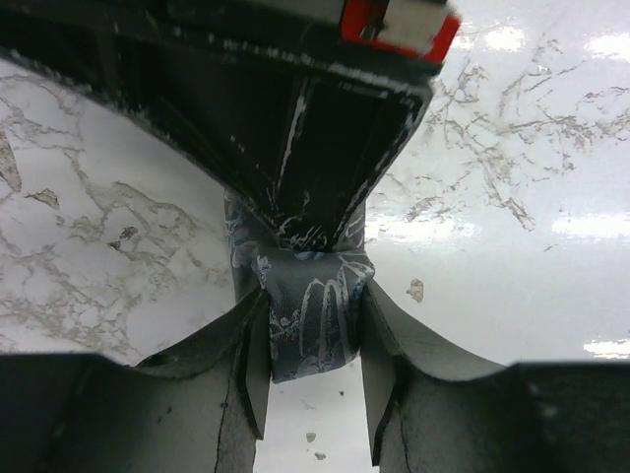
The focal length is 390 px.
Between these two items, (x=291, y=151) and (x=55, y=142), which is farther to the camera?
(x=55, y=142)

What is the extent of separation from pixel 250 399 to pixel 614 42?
184 mm

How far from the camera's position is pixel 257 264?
128 millimetres

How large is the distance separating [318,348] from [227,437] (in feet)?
0.197

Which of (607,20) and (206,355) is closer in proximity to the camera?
(206,355)

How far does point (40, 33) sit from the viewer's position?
70mm

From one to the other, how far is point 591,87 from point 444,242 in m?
0.085

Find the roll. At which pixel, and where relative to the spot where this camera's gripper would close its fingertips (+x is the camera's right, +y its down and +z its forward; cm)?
(307, 335), offset (-0.3, 1.3, -2.3)

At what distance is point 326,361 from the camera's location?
0.129 metres

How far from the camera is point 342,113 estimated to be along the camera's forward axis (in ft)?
0.277

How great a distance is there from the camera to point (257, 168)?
10.2 centimetres

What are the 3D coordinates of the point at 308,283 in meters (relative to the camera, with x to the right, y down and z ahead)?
(-0.004, 0.015, 0.124)

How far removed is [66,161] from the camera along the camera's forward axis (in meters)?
0.140

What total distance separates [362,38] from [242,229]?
0.284 ft

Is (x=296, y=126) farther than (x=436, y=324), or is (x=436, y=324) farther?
(x=436, y=324)

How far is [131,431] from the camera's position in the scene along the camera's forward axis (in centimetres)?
4.1

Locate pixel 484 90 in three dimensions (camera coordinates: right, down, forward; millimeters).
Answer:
(64, -57, 149)

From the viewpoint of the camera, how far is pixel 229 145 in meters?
0.097
